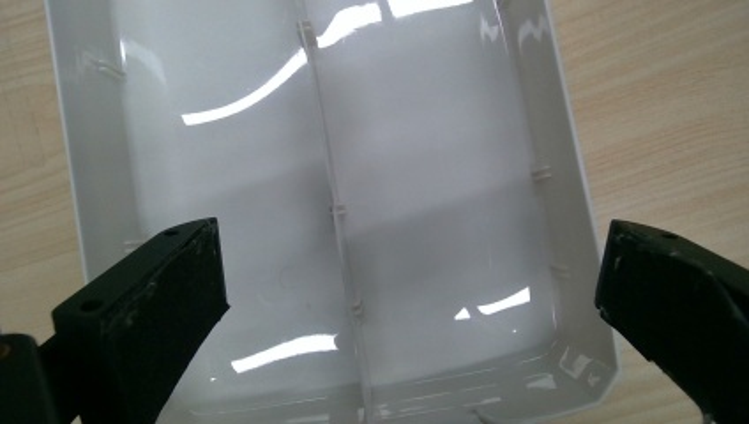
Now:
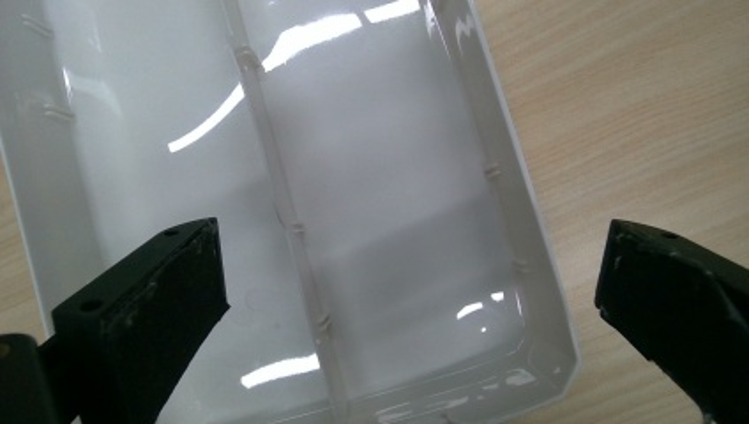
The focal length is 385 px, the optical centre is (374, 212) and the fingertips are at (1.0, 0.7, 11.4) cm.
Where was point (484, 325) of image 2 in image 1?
[515, 327]
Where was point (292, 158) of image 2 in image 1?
[340, 138]
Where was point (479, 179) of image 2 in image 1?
[525, 180]
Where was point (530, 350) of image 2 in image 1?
[563, 356]
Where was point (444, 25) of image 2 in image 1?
[506, 21]
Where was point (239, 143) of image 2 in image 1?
[287, 119]
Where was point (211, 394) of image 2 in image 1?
[230, 369]
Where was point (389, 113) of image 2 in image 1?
[441, 103]
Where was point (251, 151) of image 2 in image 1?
[299, 127]
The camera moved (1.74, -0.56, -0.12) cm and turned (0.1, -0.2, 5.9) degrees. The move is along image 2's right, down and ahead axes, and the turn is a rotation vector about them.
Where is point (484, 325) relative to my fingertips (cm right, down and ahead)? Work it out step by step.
In image 1: (515, 327)
Lens distortion: small
Corrected for the turn = (515, 327) rotated by (-0.1, 0.2, -5.9) degrees = (528, 313)
Disparity in x = 528 - 484 = 44 px
Pixels from centre = 528 - 374 = 154 px
Depth = (focal length · move right - pixels from centre · move ahead) / disparity = (385 · 1.74 - 154 · (-0.12)) / 44 = (669.9 - (-18.48)) / 44 = 688.38 / 44 = 15.6 cm
Right of the camera = (x - centre x) · depth / focal length = (484 - 374) · 15.6 / 385 = 4.5 cm
Down from the camera = (y - centre y) · depth / focal length = (325 - 212) · 15.6 / 385 = 4.6 cm
From the fingertips = (right, down, depth) - fingertips = (4.5, 4.6, 15.6) - (1.0, 0.7, 11.4) = (3.5, 3.9, 4.2) cm
Is that point where the fingertips would close? no
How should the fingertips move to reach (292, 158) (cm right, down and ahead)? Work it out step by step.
In image 1: (340, 138)
Lens distortion: small
Corrected for the turn = (340, 138) rotated by (-0.1, 0.2, -5.9) degrees = (334, 143)
Disparity in x = 334 - 292 = 42 px
Pixels from centre = 334 - 374 = -40 px
Depth = (focal length · move right - pixels from centre · move ahead) / disparity = (385 · 1.74 - (-40) · (-0.12)) / 42 = (669.9 - 4.8) / 42 = 665.1 / 42 = 15.8 cm
Right of the camera = (x - centre x) · depth / focal length = (292 - 374) · 15.8 / 385 = -3.4 cm
Down from the camera = (y - centre y) · depth / focal length = (158 - 212) · 15.8 / 385 = -2.2 cm
From the fingertips = (right, down, depth) - fingertips = (-3.4, -2.2, 15.8) - (1.0, 0.7, 11.4) = (-4.4, -2.9, 4.4) cm
Is that point where the fingertips would close? no
